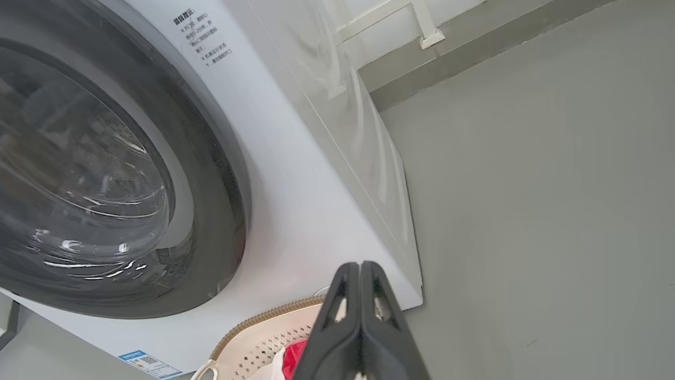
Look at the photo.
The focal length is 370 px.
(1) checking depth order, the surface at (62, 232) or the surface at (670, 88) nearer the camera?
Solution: The surface at (62, 232)
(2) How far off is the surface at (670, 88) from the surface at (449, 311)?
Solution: ~62.5 cm
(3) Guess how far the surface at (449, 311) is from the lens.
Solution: ~59.2 cm
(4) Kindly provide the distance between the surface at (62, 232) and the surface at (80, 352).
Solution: ~91.7 cm
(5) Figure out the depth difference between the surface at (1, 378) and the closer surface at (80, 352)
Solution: ~21.5 cm
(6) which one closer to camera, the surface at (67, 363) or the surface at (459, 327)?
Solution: The surface at (459, 327)
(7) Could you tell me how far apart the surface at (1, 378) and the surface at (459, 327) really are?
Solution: ~187.2 cm
